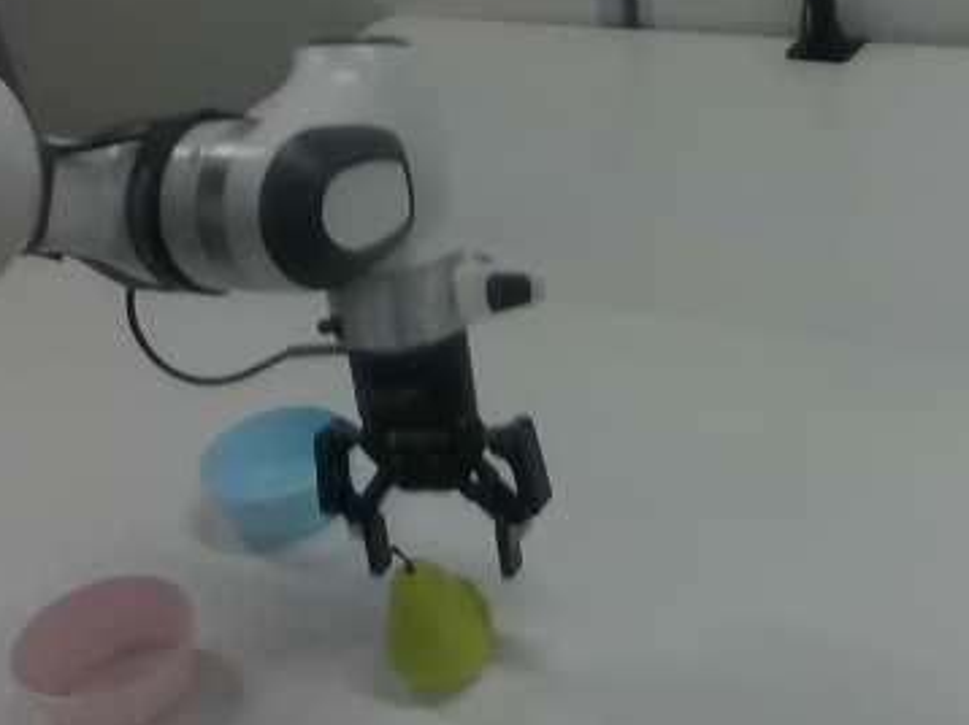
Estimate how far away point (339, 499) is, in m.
1.05
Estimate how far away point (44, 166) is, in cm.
85.4
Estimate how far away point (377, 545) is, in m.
1.07
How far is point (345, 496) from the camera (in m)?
1.07
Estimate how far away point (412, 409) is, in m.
0.99
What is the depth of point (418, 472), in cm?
102.8
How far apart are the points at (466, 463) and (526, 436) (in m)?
0.04
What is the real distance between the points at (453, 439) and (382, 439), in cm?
4.8
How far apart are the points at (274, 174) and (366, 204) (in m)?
0.06
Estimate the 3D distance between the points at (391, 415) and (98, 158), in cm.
22.5
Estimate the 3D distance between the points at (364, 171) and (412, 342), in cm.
13.4
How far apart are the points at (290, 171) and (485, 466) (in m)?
0.26
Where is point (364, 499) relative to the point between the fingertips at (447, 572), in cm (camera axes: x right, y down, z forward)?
-5.2, -4.8, -1.7
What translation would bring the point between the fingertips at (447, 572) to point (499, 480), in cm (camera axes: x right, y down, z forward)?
3.5, -6.1, -2.6
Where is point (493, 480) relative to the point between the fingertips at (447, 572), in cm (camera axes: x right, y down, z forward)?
3.1, -6.1, -3.0
